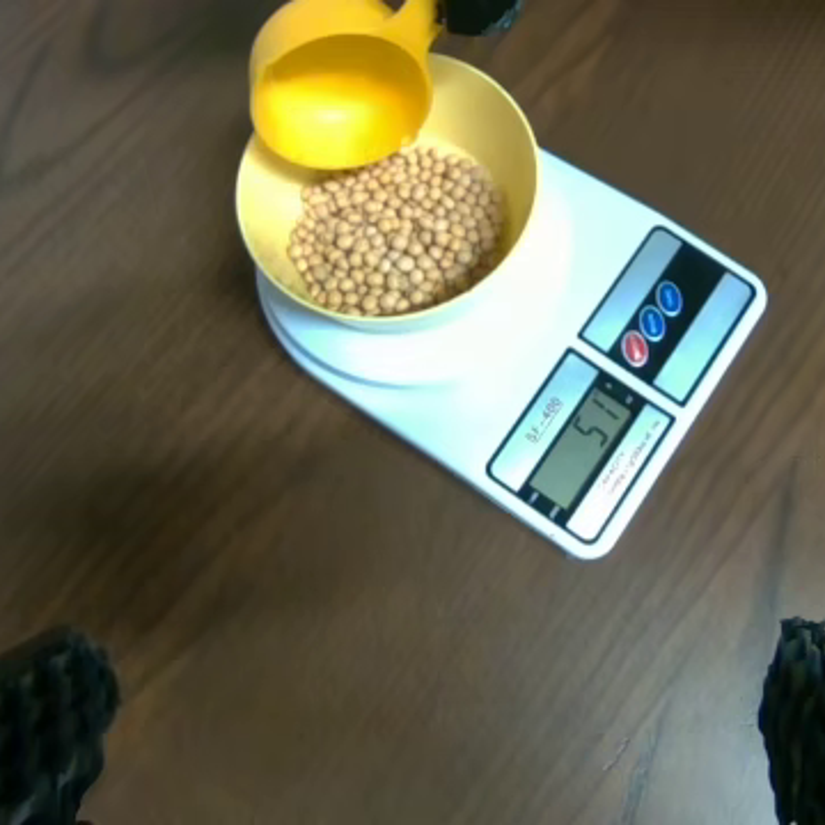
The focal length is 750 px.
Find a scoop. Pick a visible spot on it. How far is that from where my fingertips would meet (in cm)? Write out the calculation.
Where the fingertips would meet: pixel (436, 678), depth ≈ 9.5 cm
Scoop: pixel (338, 58), depth ≈ 26.1 cm
Forward = object depth - fingertip depth = 26.1 - 9.5 = 16.6 cm
Right of the fingertips ≈ -3.6 cm
Down from the fingertips ≈ -15.9 cm
Total distance = sqrt(forward^2 + right^2 + down^2) = sqrt(16.6^2 + (-3.6)^2 + (-15.9)^2) = 23.3 cm
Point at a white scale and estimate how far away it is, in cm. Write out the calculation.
Position in the image: (546, 393)
Opposite edges: (415, 445), (593, 178)
Size in pixels = sqrt((593 - 415)^2 + (445 - 178)^2) = 321 px
Physical size ≈ 15.0 cm
Distance from the camera = focal length * physical size / size in pixels = 750 * 15.0 / 321 = 35.0 cm
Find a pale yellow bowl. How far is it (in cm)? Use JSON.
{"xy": [475, 124], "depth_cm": 31.5}
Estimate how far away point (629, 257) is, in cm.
33.5
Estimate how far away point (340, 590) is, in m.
0.32
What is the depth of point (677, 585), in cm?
31.0
